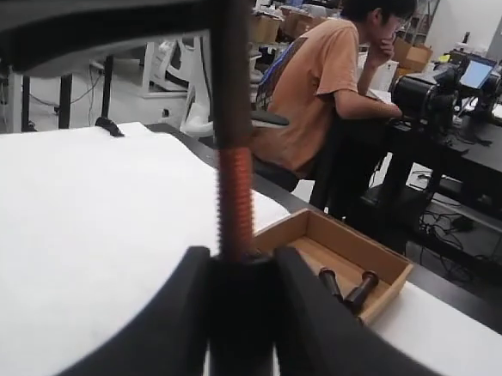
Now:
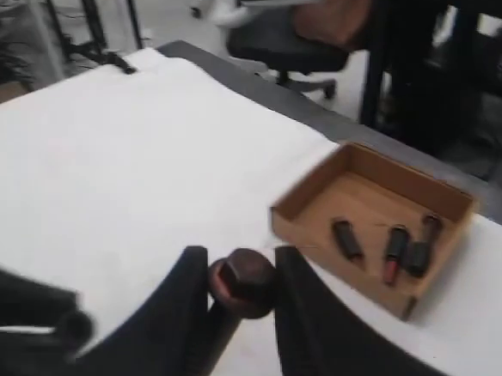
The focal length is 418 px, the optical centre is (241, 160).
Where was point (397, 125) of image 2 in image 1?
hidden
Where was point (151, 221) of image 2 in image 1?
[129, 242]
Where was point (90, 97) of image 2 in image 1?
[80, 145]
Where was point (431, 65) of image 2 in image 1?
[367, 202]
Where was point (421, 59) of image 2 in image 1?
[358, 196]
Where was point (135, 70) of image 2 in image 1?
[123, 135]
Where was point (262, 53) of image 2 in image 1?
hidden
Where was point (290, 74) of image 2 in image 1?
hidden
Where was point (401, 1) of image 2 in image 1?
[346, 142]
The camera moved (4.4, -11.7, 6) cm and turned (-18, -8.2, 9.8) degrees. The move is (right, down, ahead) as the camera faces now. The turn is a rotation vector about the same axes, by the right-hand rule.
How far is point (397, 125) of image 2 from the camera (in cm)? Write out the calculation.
Same point in image 1: hidden, so can't triangulate
Estimated depth ≈ 173.5 cm
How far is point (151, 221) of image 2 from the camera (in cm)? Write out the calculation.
Same point in image 1: (129, 242)
Lens distortion: small
Without the rotation = (129, 242) rotated by (18, 8.2, -9.8) degrees = (196, 122)
Shift in y = 122 - 221 = -99 px
Pixels from centre = 122 - 160 = -38 px
Depth = (focal length × move down - pixels from centre × move ahead) / shift = (418 × (-11.7) - (-38) × 6) / (-99) = (-4890.6 - (-228)) / (-99) = -4662.6 / (-99) = 47.1 cm
